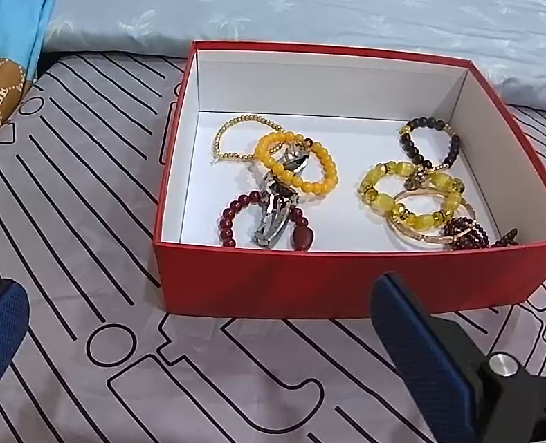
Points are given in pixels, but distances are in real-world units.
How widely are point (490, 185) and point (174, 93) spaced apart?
266 millimetres

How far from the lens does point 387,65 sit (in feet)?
1.003

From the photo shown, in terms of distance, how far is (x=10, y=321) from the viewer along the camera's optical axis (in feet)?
0.286

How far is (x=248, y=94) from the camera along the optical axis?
0.319 meters

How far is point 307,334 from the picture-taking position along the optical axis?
0.222 metres

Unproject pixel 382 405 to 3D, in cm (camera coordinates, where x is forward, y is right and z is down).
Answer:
(20.1, 5.9, 9.5)

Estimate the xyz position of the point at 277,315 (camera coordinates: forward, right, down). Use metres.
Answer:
(0.222, 0.003, 0.050)

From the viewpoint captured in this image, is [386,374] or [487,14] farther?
[487,14]

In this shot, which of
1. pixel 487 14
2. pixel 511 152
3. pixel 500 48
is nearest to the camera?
pixel 511 152

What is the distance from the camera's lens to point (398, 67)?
307 mm

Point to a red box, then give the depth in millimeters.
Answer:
(333, 275), 189 millimeters

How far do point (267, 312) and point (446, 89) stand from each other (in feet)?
0.777

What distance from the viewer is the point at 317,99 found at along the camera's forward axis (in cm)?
32.6

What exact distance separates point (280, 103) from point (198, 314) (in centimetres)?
18.4

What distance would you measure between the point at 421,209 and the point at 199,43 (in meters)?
0.198

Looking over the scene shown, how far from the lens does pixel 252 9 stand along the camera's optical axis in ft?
1.255

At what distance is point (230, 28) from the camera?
1.161 feet

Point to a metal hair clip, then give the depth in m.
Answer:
[275,221], 0.254 m

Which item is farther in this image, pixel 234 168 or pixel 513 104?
pixel 513 104
